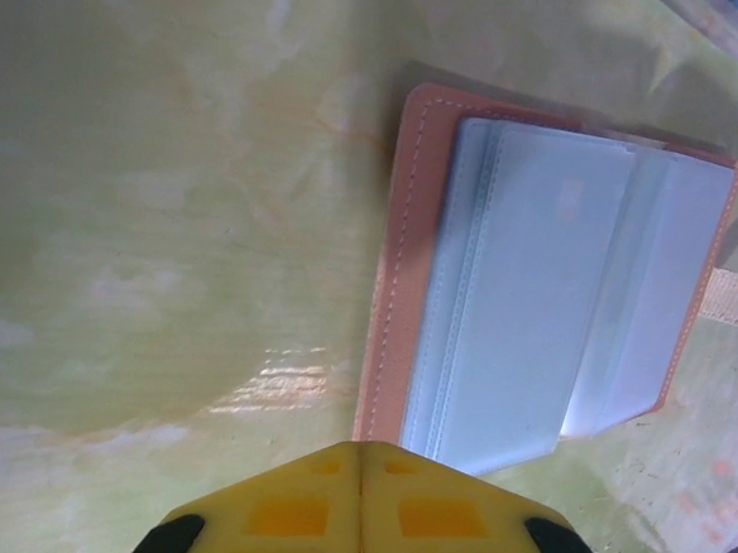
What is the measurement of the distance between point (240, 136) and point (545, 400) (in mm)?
117

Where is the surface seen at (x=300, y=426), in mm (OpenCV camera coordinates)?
(-16, 35, 115)

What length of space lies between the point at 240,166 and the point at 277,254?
0.74 inches

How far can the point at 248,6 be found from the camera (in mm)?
82

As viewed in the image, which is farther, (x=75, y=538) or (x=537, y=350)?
(x=537, y=350)

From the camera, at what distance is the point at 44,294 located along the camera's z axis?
0.255 ft

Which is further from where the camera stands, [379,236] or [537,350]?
[537,350]

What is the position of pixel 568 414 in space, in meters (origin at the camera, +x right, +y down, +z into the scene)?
(0.064, 0.045, 0.160)

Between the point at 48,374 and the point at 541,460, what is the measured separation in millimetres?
166

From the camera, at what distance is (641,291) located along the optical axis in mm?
159

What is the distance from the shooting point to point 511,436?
0.483 ft

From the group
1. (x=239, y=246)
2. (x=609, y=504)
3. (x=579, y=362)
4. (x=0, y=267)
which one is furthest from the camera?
(x=609, y=504)

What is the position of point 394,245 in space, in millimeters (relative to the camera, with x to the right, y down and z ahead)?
(6, -7, 107)

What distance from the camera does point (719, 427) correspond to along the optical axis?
29.2 centimetres

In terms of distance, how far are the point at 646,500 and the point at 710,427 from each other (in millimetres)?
61

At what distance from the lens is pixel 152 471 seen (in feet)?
0.321

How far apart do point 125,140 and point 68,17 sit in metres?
0.018

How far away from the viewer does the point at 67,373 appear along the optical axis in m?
0.083

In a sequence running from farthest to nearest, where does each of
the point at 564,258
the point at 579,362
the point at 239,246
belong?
1. the point at 579,362
2. the point at 564,258
3. the point at 239,246

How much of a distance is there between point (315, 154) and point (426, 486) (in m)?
0.063

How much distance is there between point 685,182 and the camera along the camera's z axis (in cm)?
15.5

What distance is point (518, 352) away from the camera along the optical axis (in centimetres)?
13.6

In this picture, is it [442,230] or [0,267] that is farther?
[442,230]
